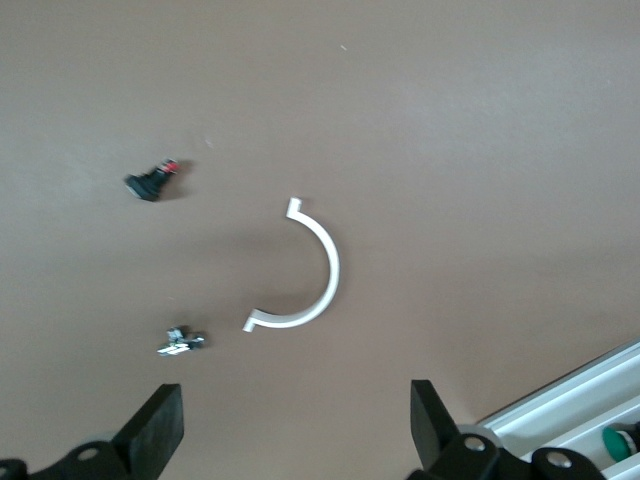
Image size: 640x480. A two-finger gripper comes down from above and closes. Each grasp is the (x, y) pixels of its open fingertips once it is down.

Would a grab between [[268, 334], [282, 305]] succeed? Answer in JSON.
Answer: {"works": true}

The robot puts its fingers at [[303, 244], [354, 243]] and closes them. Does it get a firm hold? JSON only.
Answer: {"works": false, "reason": "off_balance"}

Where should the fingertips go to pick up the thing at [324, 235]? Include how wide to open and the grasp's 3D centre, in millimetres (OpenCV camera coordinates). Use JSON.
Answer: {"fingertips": [[319, 285], [340, 294]], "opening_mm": 30, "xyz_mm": [9, 62, 530]}

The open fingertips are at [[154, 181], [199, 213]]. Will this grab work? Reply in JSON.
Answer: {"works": false, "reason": "finger_hits_object"}

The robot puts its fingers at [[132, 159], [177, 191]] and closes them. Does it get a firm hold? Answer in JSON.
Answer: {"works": true}

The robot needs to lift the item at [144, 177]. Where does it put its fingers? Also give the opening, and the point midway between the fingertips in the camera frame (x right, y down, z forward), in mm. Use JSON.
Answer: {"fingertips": [[126, 172], [180, 185]], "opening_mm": 74, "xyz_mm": [-221, -85, 503]}

